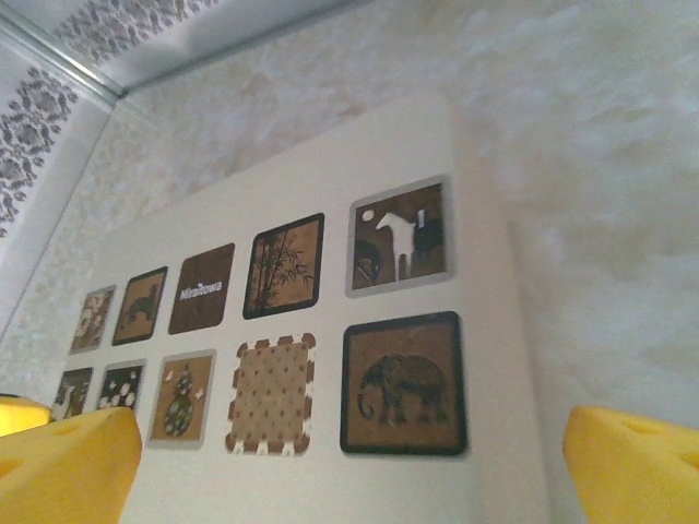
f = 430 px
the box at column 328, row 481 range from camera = 13 cm.
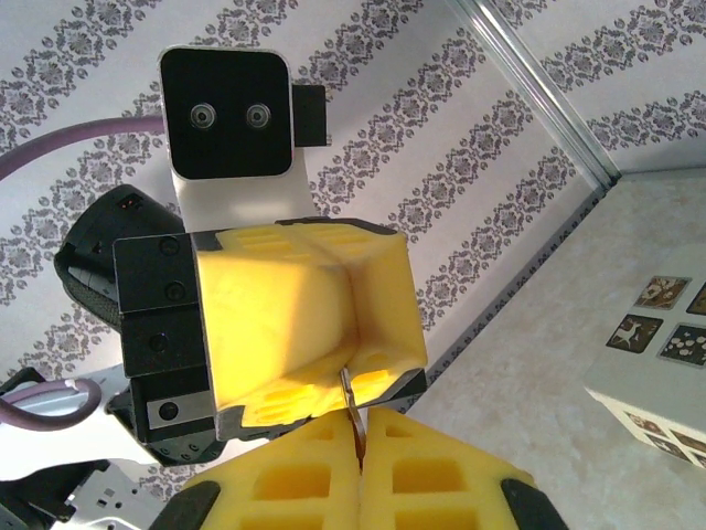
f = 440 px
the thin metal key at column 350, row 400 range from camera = 9 cm.
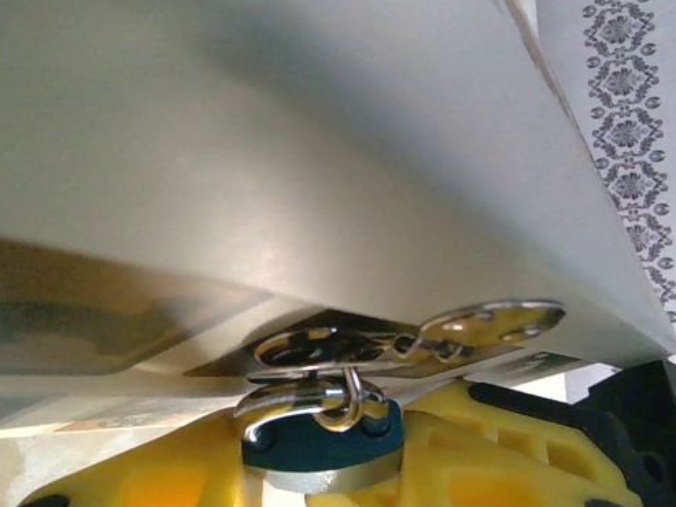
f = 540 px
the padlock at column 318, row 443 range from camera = 8 cm.
